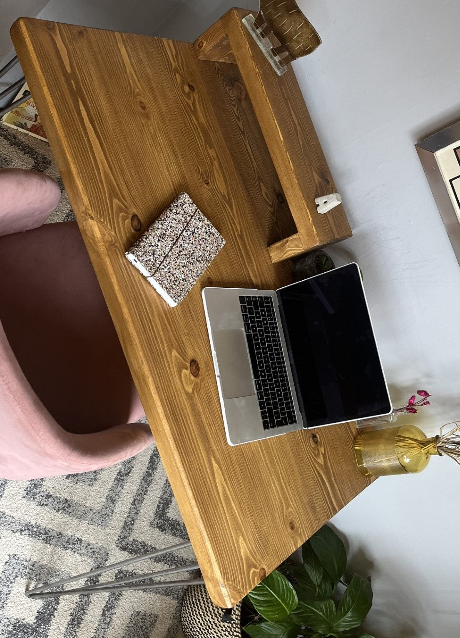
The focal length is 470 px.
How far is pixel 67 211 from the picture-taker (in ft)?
5.58

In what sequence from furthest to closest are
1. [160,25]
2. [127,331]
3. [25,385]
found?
[160,25] → [127,331] → [25,385]

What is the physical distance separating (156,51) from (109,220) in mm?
476

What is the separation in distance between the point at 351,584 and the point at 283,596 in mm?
216

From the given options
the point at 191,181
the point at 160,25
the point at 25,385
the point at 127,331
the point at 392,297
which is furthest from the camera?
the point at 160,25

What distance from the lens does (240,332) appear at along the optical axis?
1.06 m

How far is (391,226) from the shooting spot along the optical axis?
1240 millimetres

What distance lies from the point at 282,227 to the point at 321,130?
30 centimetres

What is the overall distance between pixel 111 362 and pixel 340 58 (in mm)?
986

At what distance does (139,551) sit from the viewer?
171cm

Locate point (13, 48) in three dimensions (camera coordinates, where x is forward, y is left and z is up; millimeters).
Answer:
(1468, 671, 838)

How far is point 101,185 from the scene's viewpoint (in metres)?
0.93

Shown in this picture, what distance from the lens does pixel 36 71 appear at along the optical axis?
892 millimetres

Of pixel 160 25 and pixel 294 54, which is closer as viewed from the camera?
pixel 294 54

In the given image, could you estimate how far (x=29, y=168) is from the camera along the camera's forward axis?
1.61m

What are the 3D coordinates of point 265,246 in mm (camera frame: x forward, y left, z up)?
(1230, -92, 188)

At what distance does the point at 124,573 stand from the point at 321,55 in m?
1.80

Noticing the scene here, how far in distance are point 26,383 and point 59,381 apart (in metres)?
0.38

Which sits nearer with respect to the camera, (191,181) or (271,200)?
(191,181)

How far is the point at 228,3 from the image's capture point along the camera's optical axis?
1493 mm

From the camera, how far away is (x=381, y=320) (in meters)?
1.33

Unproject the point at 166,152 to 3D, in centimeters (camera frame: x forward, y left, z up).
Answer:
(105, 14, 37)

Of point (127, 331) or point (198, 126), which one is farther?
point (198, 126)
